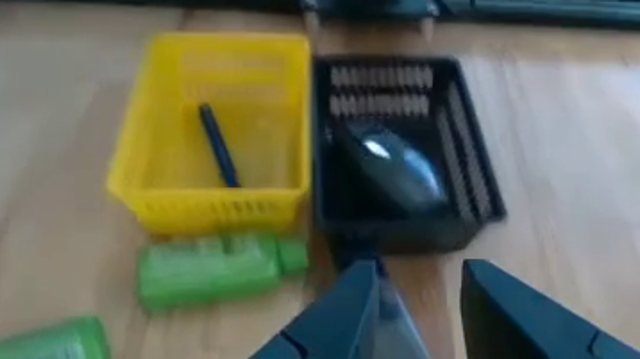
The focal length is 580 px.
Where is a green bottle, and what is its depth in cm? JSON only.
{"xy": [201, 270], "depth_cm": 32.9}
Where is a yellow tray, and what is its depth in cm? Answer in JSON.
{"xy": [240, 72], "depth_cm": 43.8}
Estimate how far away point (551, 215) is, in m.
0.408
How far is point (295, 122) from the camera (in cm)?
44.0
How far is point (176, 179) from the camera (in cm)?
39.9
